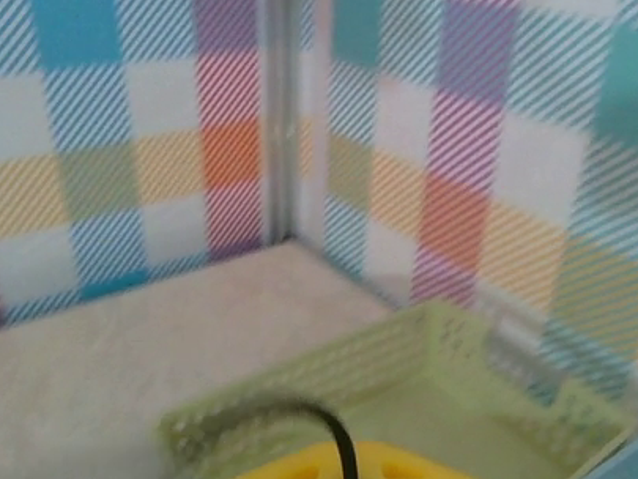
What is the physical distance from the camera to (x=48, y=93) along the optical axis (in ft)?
2.173

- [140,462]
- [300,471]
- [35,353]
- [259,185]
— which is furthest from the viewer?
[259,185]

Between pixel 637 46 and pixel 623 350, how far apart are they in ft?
0.812

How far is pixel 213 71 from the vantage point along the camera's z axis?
76.5 centimetres

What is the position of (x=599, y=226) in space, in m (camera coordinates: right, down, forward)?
(0.234, -0.011, 0.506)

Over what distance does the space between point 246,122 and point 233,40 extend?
0.352 ft

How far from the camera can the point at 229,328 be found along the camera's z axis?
67.5cm

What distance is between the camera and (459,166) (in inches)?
24.31

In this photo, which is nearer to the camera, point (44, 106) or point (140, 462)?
point (140, 462)

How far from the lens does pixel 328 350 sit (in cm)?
51.6

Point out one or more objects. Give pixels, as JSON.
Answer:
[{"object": "black cable", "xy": [345, 457]}]

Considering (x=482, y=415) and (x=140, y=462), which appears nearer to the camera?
(x=140, y=462)

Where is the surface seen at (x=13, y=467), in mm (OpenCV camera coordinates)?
(-245, 183, 502)

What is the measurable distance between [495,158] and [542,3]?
141 millimetres

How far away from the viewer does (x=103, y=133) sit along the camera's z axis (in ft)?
2.339

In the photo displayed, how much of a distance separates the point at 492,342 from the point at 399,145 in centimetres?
25.2

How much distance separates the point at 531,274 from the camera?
576 mm

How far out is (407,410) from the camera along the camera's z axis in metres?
0.560
